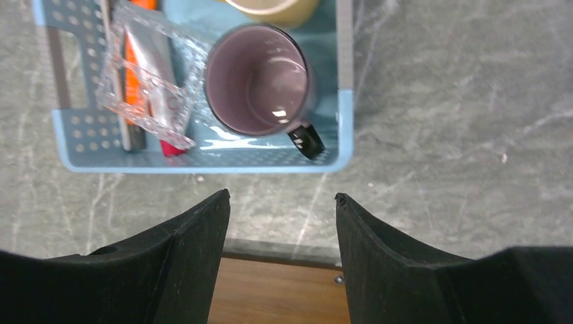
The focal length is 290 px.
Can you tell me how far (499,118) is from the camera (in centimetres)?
27.8

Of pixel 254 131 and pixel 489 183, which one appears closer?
pixel 254 131

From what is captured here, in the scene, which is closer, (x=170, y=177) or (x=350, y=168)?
(x=350, y=168)

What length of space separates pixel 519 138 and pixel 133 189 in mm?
446

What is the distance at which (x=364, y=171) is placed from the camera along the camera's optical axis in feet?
1.03

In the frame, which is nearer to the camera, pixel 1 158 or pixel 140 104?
pixel 140 104

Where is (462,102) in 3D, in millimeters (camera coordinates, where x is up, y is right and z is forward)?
(56, 166, 283)

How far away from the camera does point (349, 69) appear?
0.728 feet

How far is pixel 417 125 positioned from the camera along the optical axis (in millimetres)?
295

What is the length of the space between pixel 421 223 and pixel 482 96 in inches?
5.46

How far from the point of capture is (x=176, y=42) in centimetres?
33.1

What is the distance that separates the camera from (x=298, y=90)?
1.011 ft

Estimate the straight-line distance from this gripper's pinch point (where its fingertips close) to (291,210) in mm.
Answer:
196

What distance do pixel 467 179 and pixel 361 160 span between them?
0.11 m

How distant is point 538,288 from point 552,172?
0.33 m

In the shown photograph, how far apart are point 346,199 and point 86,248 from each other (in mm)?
453

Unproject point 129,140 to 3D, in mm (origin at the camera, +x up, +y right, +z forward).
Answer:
(25, -200, 359)

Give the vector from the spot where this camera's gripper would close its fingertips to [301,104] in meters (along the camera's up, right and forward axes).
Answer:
(0.062, 0.013, 0.078)

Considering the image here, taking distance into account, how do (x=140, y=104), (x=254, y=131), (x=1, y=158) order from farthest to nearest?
(x=1, y=158) → (x=140, y=104) → (x=254, y=131)

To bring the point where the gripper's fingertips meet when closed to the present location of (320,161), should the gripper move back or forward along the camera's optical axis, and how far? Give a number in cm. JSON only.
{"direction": "forward", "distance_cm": 10.4}

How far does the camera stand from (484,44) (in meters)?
0.27

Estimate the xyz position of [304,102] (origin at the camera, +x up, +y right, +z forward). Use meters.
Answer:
(0.045, 0.010, 0.227)

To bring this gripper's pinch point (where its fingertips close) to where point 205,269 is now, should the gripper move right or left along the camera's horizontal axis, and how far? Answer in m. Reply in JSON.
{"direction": "left", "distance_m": 0.027}

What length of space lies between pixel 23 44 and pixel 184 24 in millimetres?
244

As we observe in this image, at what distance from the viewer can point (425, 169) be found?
0.30 m

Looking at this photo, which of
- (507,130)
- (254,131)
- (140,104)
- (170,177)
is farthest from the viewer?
(170,177)

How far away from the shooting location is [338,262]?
33.9 centimetres
